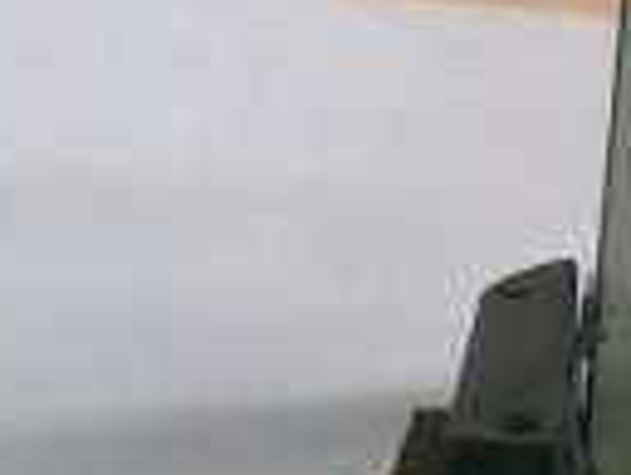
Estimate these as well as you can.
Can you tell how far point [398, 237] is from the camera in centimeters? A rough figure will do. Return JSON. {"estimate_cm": 19}
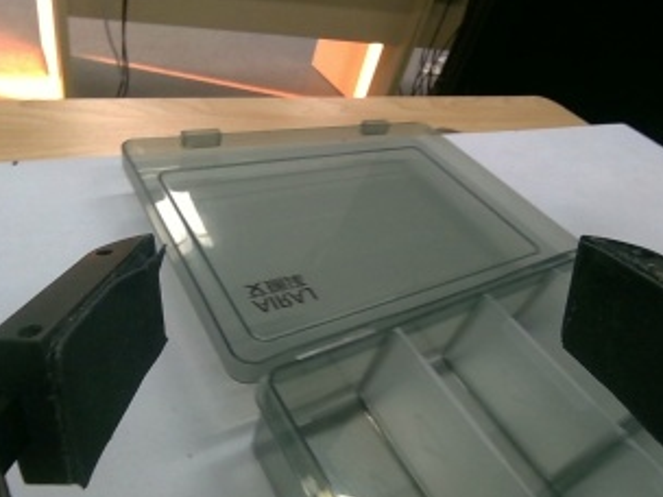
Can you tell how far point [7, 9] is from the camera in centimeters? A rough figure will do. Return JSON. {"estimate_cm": 188}
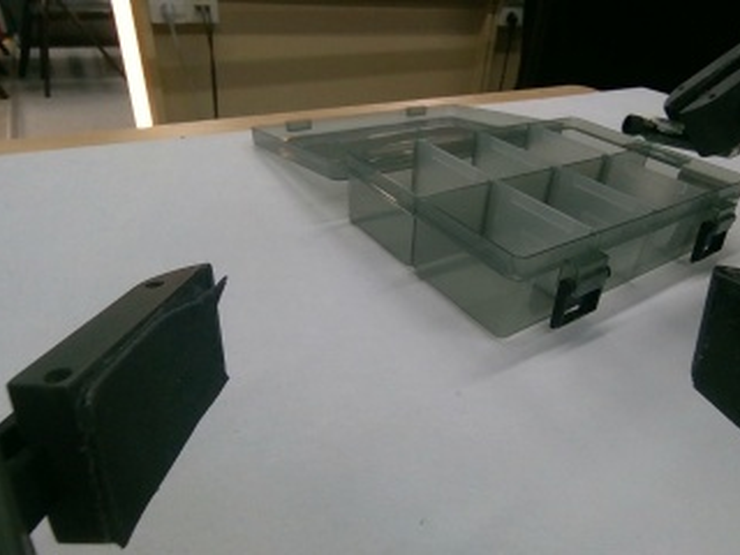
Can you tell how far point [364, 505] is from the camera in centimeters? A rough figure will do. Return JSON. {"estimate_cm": 15}
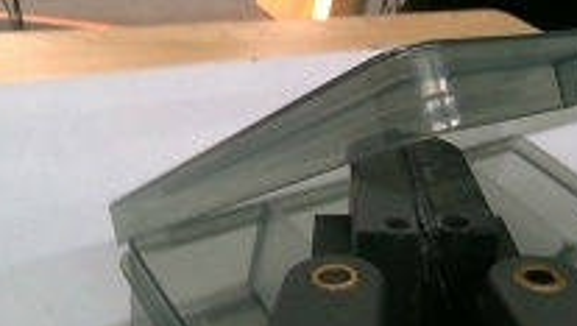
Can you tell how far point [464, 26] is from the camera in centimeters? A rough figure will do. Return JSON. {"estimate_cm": 60}
